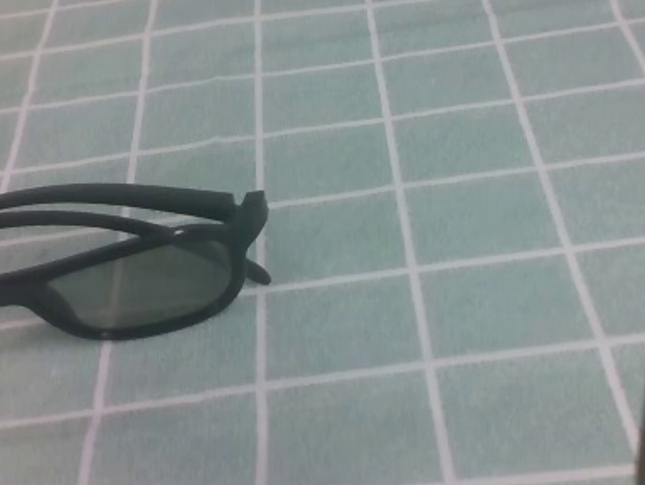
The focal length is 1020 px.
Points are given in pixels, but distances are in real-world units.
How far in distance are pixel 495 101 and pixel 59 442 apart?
19.7 centimetres

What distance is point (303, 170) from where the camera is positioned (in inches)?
14.34

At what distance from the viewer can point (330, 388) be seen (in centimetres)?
28.9

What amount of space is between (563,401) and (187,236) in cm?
13.0

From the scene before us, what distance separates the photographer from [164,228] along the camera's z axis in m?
0.34

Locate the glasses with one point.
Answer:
[36,277]

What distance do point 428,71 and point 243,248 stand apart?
0.387 feet

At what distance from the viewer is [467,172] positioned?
35.1 centimetres

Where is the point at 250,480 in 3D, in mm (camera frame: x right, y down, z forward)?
(-19, 63, 270)

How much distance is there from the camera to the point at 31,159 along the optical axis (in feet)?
1.29

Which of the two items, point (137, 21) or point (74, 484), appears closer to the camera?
point (74, 484)

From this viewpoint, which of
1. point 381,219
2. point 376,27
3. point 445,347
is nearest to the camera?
point 445,347

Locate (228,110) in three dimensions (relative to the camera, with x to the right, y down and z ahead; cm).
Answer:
(-3.7, -5.2, 39.9)

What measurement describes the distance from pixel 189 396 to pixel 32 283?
0.07 meters

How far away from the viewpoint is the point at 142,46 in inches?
17.51

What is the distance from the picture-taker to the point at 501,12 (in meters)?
0.42

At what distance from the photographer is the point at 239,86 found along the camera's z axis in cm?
41.1

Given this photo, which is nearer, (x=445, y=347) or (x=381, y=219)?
(x=445, y=347)
